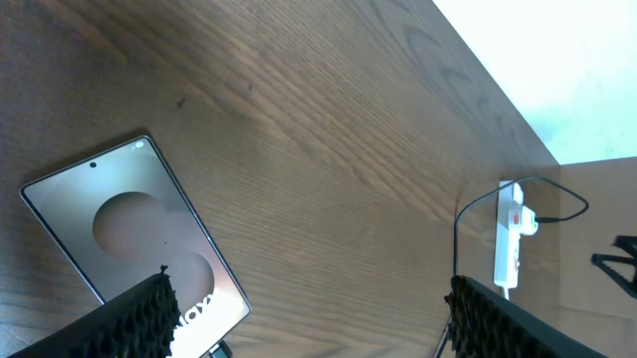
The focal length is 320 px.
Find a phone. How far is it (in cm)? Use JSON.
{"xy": [111, 207], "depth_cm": 20.7}
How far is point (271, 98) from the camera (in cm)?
30.7
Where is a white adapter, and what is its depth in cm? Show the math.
Location: (516, 217)
Edges: (513, 288), (519, 184)
Apparent size = sqrt((519 - 513)^2 + (288 - 184)^2) = 104 px
Real size ≈ 20.0 cm
Depth = focal length * real size / apparent size = 320 * 20.0 / 104 = 61.5 cm
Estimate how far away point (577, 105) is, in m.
0.714
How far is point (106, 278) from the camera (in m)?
0.204
